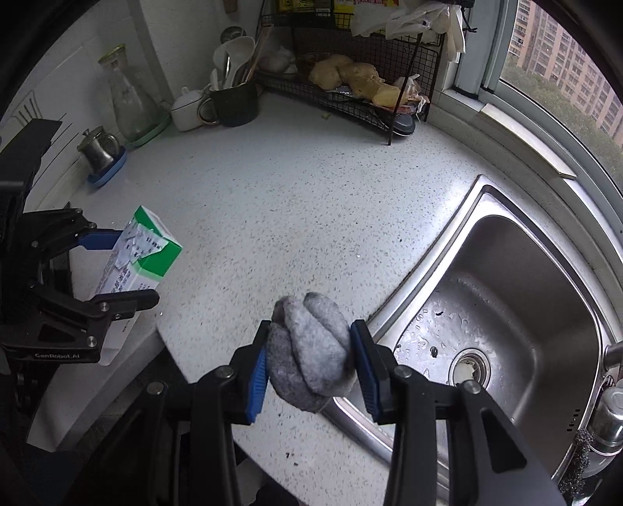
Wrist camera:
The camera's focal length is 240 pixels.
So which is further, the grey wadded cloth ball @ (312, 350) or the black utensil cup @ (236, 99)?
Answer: The black utensil cup
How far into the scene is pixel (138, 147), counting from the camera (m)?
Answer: 0.393 meters
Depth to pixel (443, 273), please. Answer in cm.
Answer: 24.3 centimeters
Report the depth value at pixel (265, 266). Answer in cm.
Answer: 25.0 centimeters
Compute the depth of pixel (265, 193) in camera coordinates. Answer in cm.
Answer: 29.4 centimeters
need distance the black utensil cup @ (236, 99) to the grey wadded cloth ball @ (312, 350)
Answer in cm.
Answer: 42.7 centimeters
